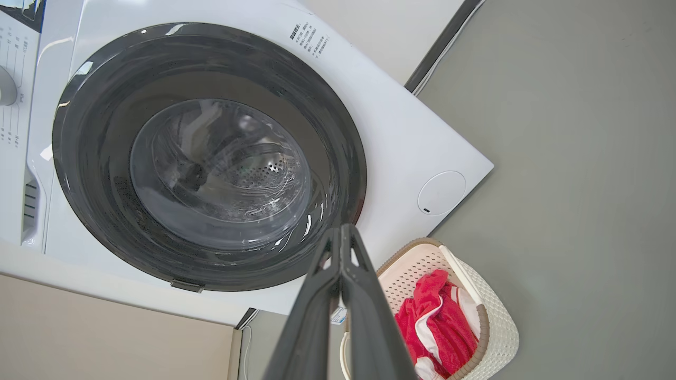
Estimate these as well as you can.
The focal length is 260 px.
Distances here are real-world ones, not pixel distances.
What is the distance between the point at (345, 48) and the point at (573, 260), measured point to point? Roughly is fine.
Answer: 19 inches
Say the depth of the point at (241, 74). Roughly is fine.
Answer: 15 inches
Depth reading at the point at (573, 260)? Roughly is fine.
Answer: 16 inches
Any idea how far the point at (209, 97) is from the point at (433, 333)? Roughly is fine.
Answer: 21 inches
Is the point at (608, 19) nearer than 50 inches to the camera or not?
Answer: yes
depth of the point at (433, 333)
Roughly is fine.
Answer: 18 inches
Estimate how far from the lens the point at (209, 97) is. Roughly is fine.
Answer: 15 inches
